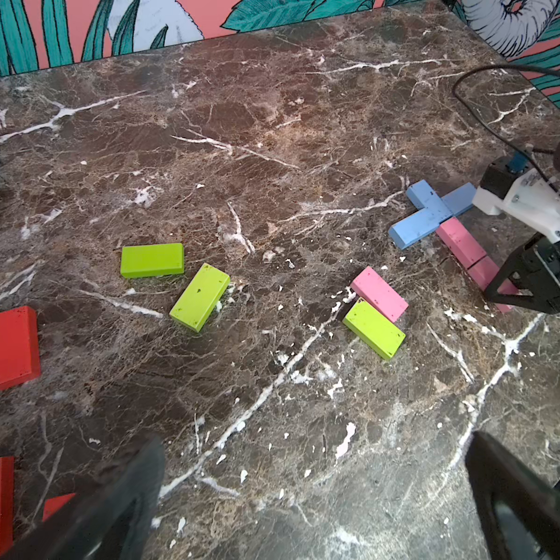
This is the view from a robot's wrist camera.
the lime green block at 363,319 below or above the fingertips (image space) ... above
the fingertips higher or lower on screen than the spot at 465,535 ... higher
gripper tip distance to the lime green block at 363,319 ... 0.238 metres
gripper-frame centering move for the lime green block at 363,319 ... right: 0.052 metres, down: 0.102 metres
